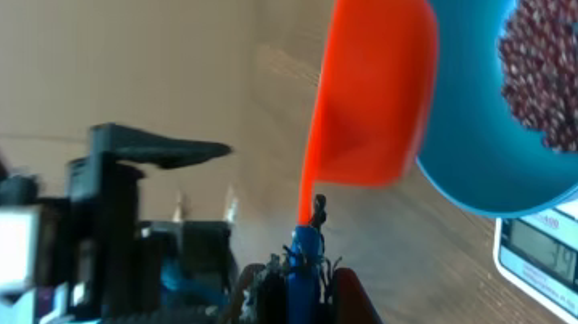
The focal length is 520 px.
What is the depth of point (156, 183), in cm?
99.2
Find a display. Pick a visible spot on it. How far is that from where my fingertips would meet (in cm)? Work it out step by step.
Where the fingertips would meet: at (315, 294), depth ~ 9.5 cm
Display: at (530, 241), depth ~ 31.3 cm
Ahead = object depth - fingertip depth = 31.3 - 9.5 = 21.8 cm
Right of the fingertips ~ 12.9 cm
Down from the fingertips ~ 4.8 cm
Straight-line distance = sqrt(ahead**2 + right**2 + down**2) = sqrt(21.8**2 + 12.9**2 + 4.8**2) = 25.8 cm
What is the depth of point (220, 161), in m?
1.02
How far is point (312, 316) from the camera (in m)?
0.07
